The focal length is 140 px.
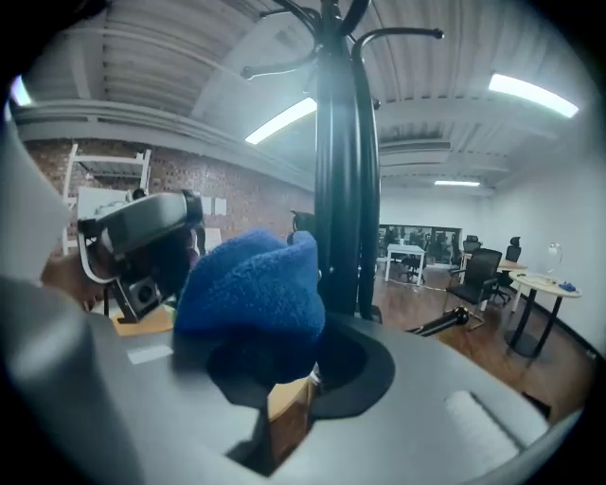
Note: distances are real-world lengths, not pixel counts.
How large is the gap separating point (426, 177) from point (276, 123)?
4.550 meters

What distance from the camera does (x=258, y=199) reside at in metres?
3.006

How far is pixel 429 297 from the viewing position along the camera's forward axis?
2077mm

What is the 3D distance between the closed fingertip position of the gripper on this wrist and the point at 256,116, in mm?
2785

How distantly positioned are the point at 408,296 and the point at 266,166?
4006 millimetres

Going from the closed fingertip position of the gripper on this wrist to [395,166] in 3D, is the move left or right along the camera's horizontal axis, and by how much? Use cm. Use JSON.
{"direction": "right", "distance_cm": 207.4}

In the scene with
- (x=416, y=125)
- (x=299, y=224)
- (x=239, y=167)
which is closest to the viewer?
(x=299, y=224)

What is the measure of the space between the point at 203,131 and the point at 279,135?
1.405m

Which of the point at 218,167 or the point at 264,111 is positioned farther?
the point at 218,167

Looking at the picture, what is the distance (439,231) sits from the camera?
363.2 cm

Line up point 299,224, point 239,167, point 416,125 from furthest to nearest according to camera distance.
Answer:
point 239,167 → point 416,125 → point 299,224

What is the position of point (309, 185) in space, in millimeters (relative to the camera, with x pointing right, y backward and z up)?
(100, -4385, 1771)

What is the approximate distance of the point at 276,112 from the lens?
176.0 cm

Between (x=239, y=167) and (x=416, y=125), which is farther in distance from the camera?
(x=239, y=167)

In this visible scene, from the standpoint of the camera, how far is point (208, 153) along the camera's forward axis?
6.497 ft

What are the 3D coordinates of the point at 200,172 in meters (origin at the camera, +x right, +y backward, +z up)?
(-1.780, -1.961, 1.146)

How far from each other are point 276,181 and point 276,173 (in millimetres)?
186

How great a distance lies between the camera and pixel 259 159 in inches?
107.64

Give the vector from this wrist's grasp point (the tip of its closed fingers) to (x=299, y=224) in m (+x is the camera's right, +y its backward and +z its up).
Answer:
(-0.031, -0.759, 0.150)

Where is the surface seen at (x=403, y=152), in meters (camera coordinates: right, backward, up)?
(1.878, -2.184, 1.690)

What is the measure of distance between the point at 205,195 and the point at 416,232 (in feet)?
18.814

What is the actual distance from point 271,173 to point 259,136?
1.505 metres

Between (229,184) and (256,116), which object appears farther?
(229,184)

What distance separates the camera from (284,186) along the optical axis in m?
3.607

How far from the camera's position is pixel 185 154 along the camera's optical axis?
168.9 cm

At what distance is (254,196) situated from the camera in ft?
9.581
